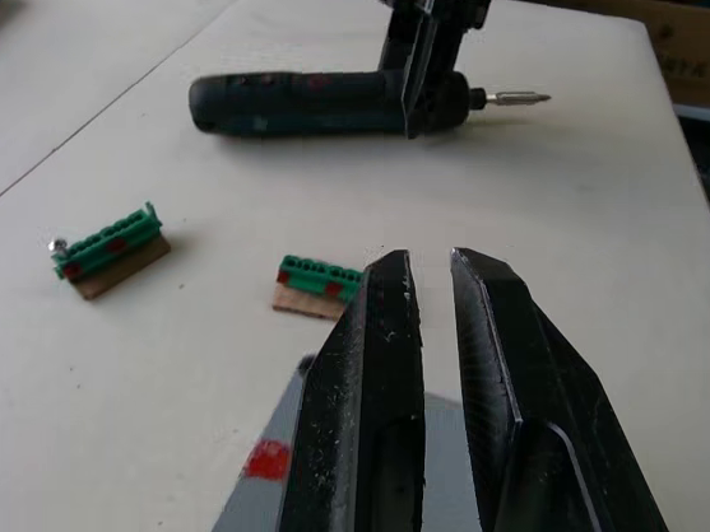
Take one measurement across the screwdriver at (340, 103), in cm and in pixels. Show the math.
Physical size ≈ 23.1 cm
Edges: (189, 103), (534, 103)
Apparent size = 534 - 189 = 345 px
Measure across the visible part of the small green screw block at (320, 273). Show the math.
Physical size ≈ 1.4 cm
Edges: (315, 293), (323, 262)
Apparent size = √((323 - 315)² + (293 - 262)²) = 32 px
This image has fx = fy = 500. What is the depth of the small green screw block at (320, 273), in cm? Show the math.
Depth = focal length × physical size / apparent size = 500 × 1.4 / 32 = 21.9 cm
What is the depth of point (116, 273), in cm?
23.2
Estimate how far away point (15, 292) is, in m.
0.22
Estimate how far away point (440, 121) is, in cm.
31.3
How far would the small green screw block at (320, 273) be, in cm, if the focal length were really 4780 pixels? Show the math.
Depth = focal length × physical size / apparent size = 4780 × 1.4 / 32 = 209.1 cm
